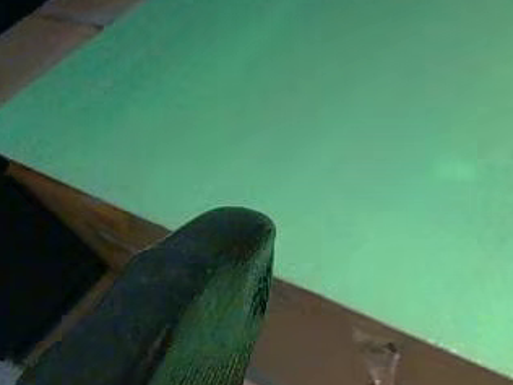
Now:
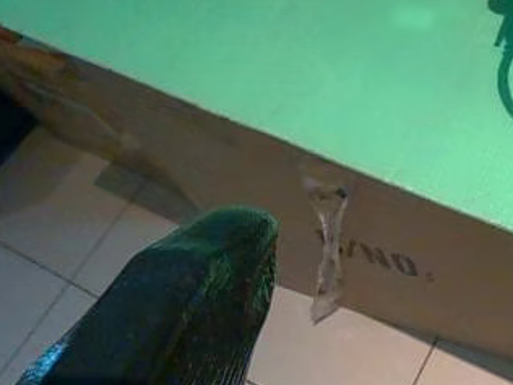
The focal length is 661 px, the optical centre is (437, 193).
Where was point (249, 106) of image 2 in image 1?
[292, 263]
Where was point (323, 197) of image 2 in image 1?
[374, 350]
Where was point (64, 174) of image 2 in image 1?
hidden
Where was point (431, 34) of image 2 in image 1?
[475, 188]
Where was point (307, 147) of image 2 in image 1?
[348, 306]
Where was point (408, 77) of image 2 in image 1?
[452, 232]
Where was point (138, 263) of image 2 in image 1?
on the gripper
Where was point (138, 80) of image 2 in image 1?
hidden
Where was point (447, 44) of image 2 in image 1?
[492, 198]
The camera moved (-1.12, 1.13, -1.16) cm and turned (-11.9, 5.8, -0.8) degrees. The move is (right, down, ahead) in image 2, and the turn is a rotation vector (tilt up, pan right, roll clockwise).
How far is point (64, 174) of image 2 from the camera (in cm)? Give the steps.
Same point in image 1: hidden, so can't triangulate
Depth ≈ 101.6 cm
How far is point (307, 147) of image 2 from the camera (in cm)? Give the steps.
Same point in image 1: (348, 306)
Lens distortion: small
With the camera's turn undone = (348, 306) rotated by (11.9, -5.8, 0.8) degrees = (280, 167)
Disparity in x = 280 − 307 = -27 px
Pixels from centre = 280 − 437 = -157 px
Depth = (focal length × move right − pixels from centre × move ahead) ÷ disparity = (661 × (-1.12) − (-157) × (-1.16)) ÷ (-27) = (-740.32 − 182.12) ÷ (-27) = -922.44 ÷ (-27) = 34.2 cm
